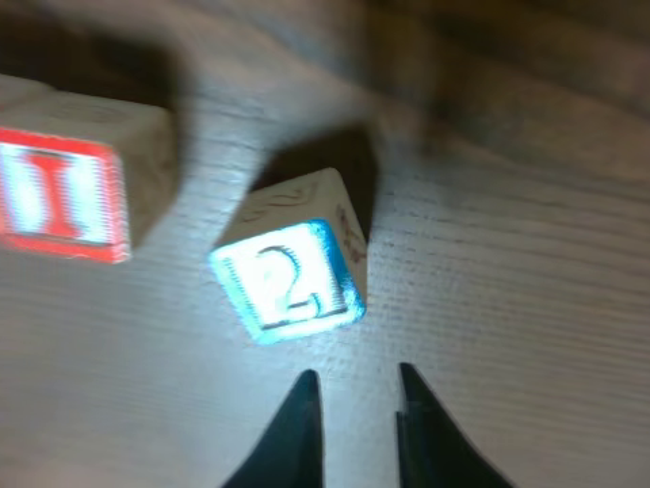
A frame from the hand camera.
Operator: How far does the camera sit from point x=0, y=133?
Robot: 3.6 in
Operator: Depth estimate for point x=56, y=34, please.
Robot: 4.3 in
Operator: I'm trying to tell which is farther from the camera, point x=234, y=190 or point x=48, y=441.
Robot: point x=48, y=441
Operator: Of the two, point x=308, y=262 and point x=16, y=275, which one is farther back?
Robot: point x=16, y=275
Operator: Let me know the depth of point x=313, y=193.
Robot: 4.3 in
